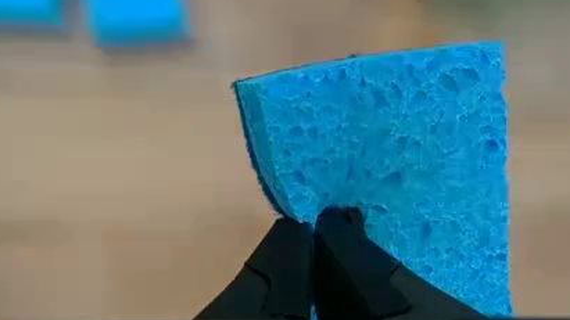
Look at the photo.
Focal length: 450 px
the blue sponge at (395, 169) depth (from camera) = 0.108 m
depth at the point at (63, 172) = 0.261 m
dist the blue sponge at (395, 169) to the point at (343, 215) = 0.017 m
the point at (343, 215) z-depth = 0.105 m
